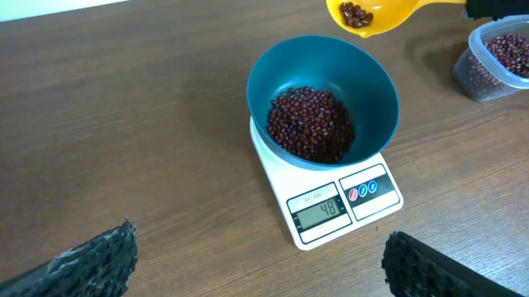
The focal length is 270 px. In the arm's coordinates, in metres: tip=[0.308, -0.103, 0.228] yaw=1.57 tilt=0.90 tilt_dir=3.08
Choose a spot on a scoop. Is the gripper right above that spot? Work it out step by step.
Scoop: pixel (392, 11)
Spot straight below the gripper: (249, 266)
Error right in the image: about 0.095 m
Error up in the image: about 0.163 m
Image right, in the arm's axes = (cos(yaw), sin(yaw)) = (cos(1.57), sin(1.57)) = (0.001, 1.000)
Image up, in the arm's axes = (-sin(yaw), cos(yaw)) = (-1.000, 0.001)
Move = error right * image right + error up * image up = 0.095 * (0.001, 1.000) + 0.163 * (-1.000, 0.001) = (-0.163, 0.095) m
Target = tip + move = (0.308, -0.103) + (-0.163, 0.095) = (0.145, -0.008) m
Distance to move = sqrt((-0.163)^2 + 0.095^2) = 0.189 m
Lined up (within 0.02 m)? 0.189 >= 0.02, so no
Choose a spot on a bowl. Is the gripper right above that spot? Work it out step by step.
Bowl: pixel (320, 62)
Spot straight below the gripper: (249, 266)
Error right in the image: about 0.084 m
Error up in the image: about 0.244 m
Image right, in the arm's axes = (cos(yaw), sin(yaw)) = (cos(1.57), sin(1.57)) = (0.001, 1.000)
Image up, in the arm's axes = (-sin(yaw), cos(yaw)) = (-1.000, 0.001)
Move = error right * image right + error up * image up = 0.084 * (0.001, 1.000) + 0.244 * (-1.000, 0.001) = (-0.244, 0.084) m
Target = tip + move = (0.308, -0.103) + (-0.244, 0.084) = (0.064, -0.019) m
Distance to move = sqrt((-0.244)^2 + 0.084^2) = 0.258 m
Lined up (within 0.02 m)? 0.258 >= 0.02, so no
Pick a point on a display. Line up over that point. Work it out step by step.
Display: pixel (324, 210)
Spot straight below the gripper: (249, 266)
Error right in the image: about 0.089 m
Error up in the image: about 0.062 m
Image right, in the arm's axes = (cos(yaw), sin(yaw)) = (cos(1.57), sin(1.57)) = (0.001, 1.000)
Image up, in the arm's axes = (-sin(yaw), cos(yaw)) = (-1.000, 0.001)
Move = error right * image right + error up * image up = 0.089 * (0.001, 1.000) + 0.062 * (-1.000, 0.001) = (-0.062, 0.089) m
Target = tip + move = (0.308, -0.103) + (-0.062, 0.089) = (0.246, -0.014) m
Distance to move = sqrt((-0.062)^2 + 0.089^2) = 0.108 m
Lined up before the move (within 0.02 m)? 0.108 >= 0.02, so no
